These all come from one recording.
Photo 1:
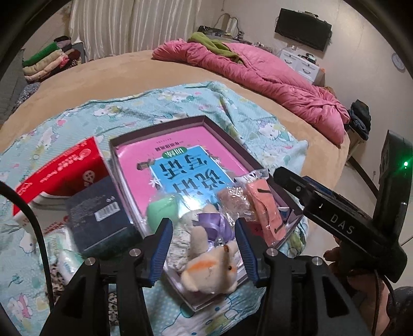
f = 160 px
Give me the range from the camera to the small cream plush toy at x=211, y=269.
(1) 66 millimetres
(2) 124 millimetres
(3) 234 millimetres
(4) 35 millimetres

2

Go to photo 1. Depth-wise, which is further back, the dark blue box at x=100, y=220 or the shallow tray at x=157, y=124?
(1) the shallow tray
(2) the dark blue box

1

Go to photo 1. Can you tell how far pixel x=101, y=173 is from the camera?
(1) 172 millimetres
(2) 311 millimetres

1

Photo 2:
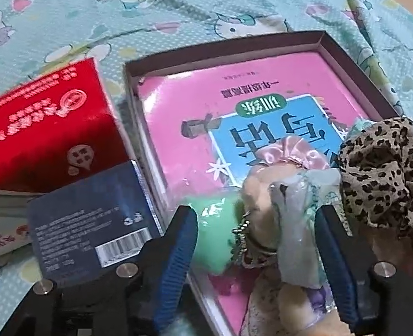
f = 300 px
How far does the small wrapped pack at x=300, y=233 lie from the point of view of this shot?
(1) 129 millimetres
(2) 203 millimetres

1

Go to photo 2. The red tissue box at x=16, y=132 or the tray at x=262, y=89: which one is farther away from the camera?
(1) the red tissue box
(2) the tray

2

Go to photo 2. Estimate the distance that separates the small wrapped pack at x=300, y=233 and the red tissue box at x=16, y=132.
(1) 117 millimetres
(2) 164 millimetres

2

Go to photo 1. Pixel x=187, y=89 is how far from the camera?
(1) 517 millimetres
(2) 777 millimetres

1

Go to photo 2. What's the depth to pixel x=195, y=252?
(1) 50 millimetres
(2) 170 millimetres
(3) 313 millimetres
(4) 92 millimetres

2

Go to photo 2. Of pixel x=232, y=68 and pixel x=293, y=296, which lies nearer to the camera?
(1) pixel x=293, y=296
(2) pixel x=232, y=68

1

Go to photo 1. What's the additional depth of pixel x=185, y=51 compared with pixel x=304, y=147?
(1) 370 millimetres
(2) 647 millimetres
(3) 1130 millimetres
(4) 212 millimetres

1

